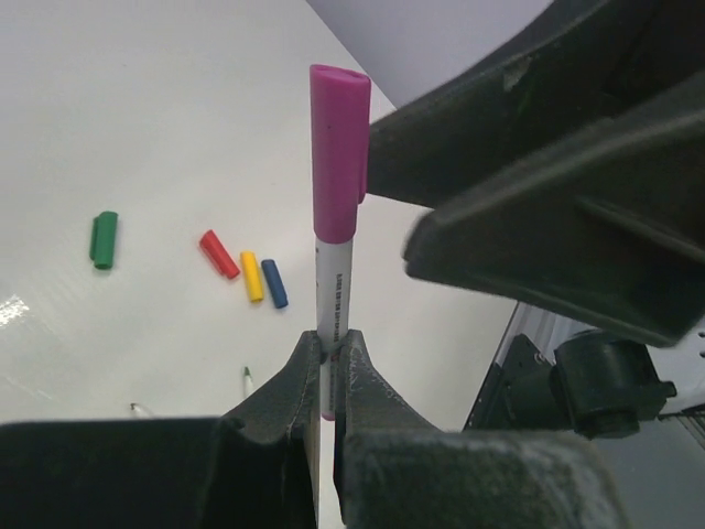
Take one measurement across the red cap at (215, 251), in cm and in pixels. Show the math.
Real size ≈ 4.0 cm
Edge pixels: (204, 235), (234, 277)
Size in the image = √((234 − 204)² + (277 − 235)²) = 52 px
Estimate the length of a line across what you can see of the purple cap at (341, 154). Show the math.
Real size ≈ 1.2 cm
Edge pixels: (313, 154), (367, 154)
Size in the image = 367 − 313 = 54 px
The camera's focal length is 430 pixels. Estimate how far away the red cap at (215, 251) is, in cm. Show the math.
Distance from the camera = focal length × real size ÷ size in the image = 430 × 4.0 ÷ 52 = 33.1 cm
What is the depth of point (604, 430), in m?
0.36
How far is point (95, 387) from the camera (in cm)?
25.3
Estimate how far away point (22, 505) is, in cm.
3.2
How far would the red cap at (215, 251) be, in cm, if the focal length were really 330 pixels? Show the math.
Distance from the camera = focal length × real size ÷ size in the image = 330 × 4.0 ÷ 52 = 25.4 cm
